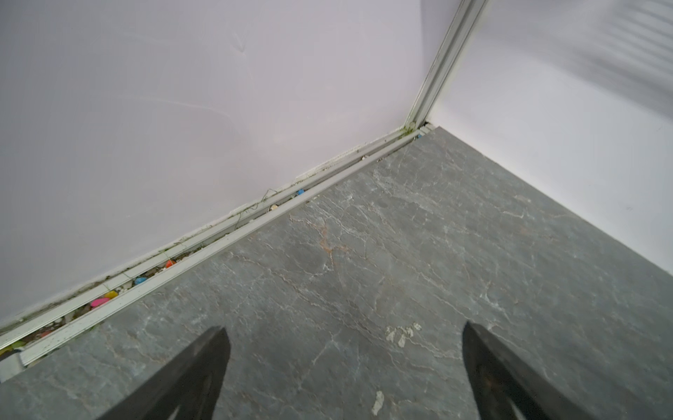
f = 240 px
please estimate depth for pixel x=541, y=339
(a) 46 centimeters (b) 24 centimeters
b
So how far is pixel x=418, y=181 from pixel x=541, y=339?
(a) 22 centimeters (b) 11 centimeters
a
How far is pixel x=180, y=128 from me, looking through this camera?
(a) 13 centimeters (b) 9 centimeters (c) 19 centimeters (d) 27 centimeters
c
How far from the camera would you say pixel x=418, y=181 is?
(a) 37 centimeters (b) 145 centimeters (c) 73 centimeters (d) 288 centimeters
a
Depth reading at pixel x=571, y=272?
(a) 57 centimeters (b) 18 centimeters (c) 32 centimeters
c
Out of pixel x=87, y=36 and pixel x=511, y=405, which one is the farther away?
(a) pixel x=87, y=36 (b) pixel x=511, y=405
a
